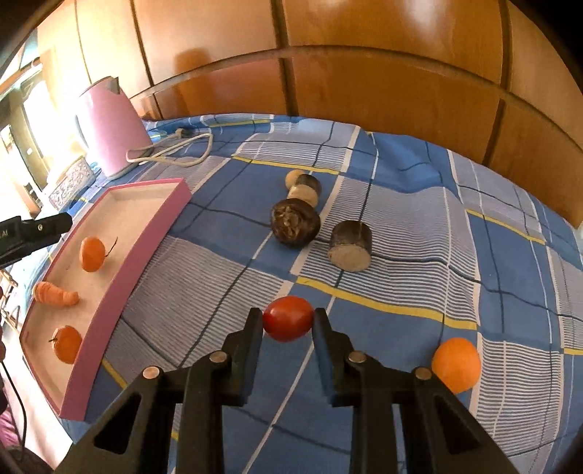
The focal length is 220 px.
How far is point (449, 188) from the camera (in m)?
0.21
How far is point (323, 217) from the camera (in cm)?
22.4
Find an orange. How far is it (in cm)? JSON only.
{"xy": [456, 364], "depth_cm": 9.8}
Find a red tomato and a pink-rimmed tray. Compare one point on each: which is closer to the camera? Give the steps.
Red tomato: pixel (288, 318), depth: about 11.3 cm
Pink-rimmed tray: pixel (136, 213), depth: about 26.3 cm
Compare the depths: 11.3 < 26.3
Closer to the camera: red tomato
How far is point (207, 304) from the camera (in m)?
0.17
